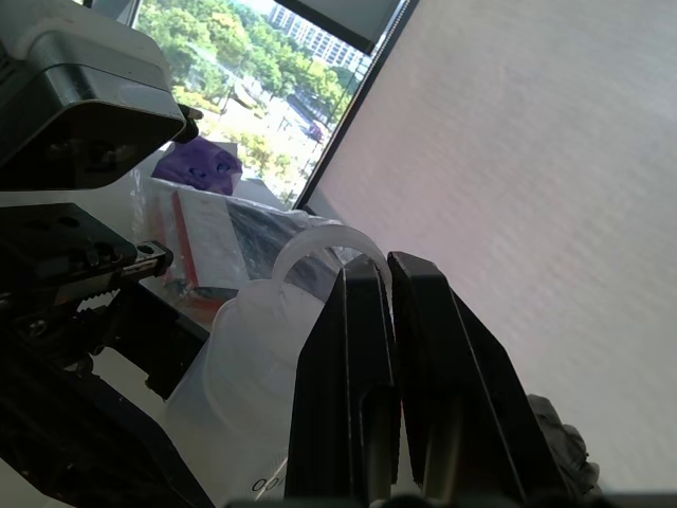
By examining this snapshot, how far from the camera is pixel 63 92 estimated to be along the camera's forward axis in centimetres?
8.6

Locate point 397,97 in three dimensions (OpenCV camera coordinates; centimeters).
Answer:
(13.7, -33.2, 88.9)

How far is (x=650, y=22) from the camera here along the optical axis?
60.7 centimetres

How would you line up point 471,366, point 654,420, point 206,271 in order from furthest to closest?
point 654,420 → point 206,271 → point 471,366

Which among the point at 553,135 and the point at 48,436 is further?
the point at 553,135

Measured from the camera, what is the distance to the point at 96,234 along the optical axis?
133 mm

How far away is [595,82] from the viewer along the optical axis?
2.127ft

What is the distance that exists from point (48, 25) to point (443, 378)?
0.104m

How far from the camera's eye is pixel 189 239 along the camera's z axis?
1.412 feet

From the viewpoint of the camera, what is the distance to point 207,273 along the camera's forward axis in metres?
0.406

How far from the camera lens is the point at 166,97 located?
0.116m

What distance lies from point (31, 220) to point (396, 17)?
0.938 m

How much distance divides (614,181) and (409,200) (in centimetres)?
36.1

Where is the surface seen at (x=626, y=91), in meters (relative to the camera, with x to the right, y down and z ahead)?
(0.445, -0.244, 0.622)

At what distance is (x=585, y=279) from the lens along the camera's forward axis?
25.73 inches

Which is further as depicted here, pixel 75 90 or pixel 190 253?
pixel 190 253

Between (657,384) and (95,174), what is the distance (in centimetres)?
74.0

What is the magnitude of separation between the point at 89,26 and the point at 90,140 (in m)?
0.026

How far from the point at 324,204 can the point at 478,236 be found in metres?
0.392

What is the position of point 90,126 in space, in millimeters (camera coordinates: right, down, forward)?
(-57, -30, 97)

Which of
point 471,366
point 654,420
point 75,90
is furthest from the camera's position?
point 654,420

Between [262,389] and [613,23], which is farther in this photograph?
[613,23]

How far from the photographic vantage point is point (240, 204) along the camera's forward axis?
52.6 cm
